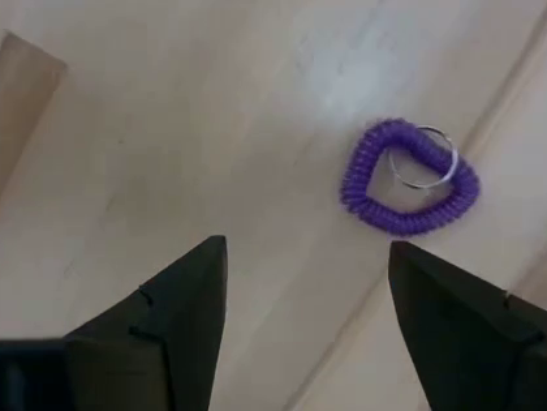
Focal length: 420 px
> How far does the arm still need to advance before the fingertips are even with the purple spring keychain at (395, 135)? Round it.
2 inches
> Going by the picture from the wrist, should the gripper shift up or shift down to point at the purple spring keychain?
Up
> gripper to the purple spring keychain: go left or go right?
Right
